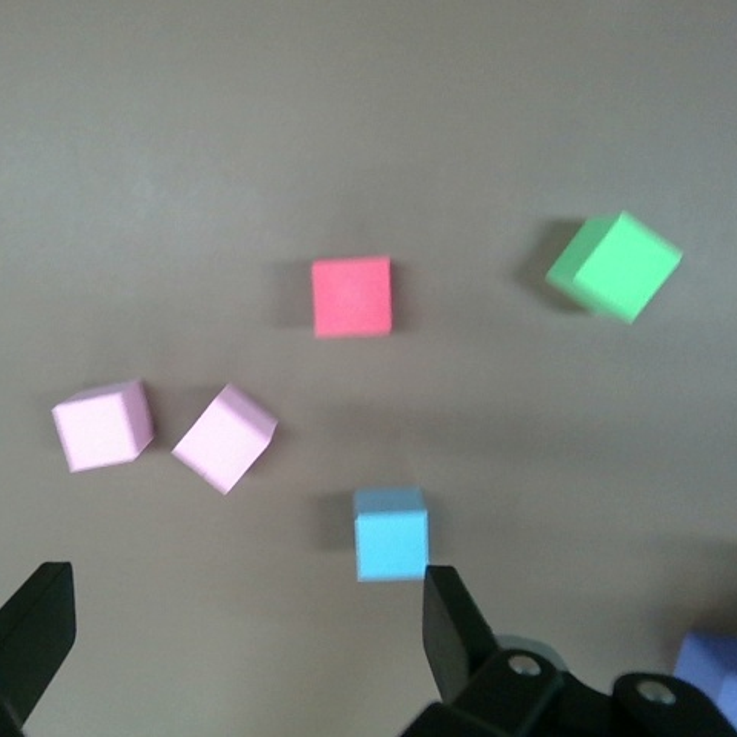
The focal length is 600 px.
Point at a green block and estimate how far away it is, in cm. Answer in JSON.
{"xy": [616, 261], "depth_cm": 46.2}
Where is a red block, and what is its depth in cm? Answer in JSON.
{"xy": [350, 287], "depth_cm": 48.2}
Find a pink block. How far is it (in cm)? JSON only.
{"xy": [231, 433], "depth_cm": 51.0}
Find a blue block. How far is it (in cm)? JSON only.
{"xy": [392, 515], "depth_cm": 51.7}
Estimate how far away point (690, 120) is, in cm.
49.5
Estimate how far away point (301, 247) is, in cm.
53.6
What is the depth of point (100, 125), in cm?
52.6
